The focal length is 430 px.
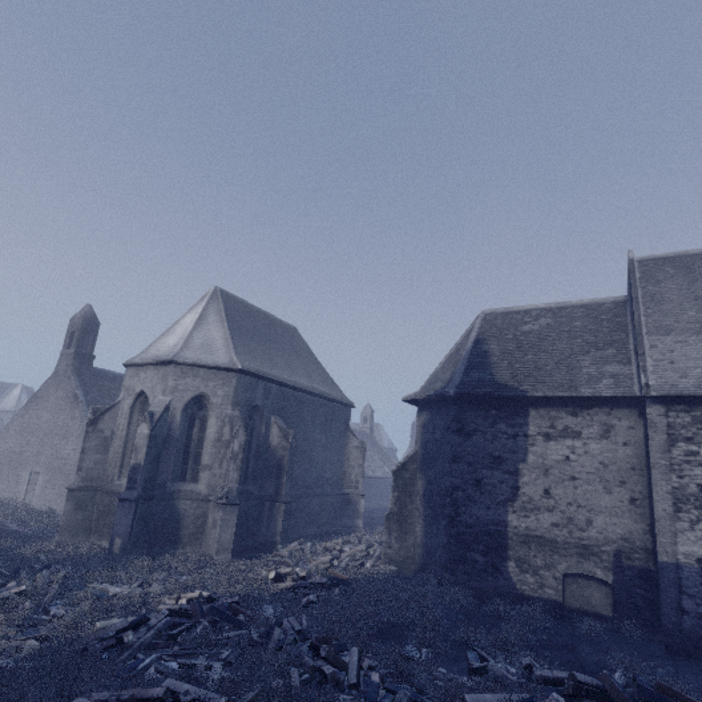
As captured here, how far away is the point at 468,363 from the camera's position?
56.8ft

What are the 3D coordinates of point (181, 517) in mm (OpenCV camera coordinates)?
(-6534, 6473, 16397)

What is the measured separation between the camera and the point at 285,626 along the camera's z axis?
9.81 m

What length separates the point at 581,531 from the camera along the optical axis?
1335 cm

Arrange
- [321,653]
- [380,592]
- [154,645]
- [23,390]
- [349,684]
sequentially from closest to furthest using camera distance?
[349,684], [321,653], [154,645], [380,592], [23,390]

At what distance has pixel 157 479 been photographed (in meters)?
16.5

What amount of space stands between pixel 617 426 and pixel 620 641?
6.12 m

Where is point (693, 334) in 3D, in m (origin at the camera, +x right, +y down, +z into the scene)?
(11.21, -0.52, 13.79)

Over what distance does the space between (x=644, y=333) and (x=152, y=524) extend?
19.1 meters

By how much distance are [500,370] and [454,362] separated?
2.57 m

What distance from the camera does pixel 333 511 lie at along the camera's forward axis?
24.0 m

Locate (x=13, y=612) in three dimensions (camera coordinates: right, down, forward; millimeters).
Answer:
(-7310, 5689, 9232)

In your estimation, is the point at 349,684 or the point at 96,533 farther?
the point at 96,533

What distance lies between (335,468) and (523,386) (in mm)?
13172

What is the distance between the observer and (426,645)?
994 centimetres

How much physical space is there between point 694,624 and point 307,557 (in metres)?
12.1

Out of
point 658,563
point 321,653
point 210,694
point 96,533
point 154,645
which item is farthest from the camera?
point 96,533

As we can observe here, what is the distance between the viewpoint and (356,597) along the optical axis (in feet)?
42.5

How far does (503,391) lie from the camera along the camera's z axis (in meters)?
15.1

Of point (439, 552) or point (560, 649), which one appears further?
point (439, 552)

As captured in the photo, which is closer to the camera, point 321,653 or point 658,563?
point 321,653

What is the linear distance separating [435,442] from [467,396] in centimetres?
249

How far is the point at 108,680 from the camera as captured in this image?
7020 mm
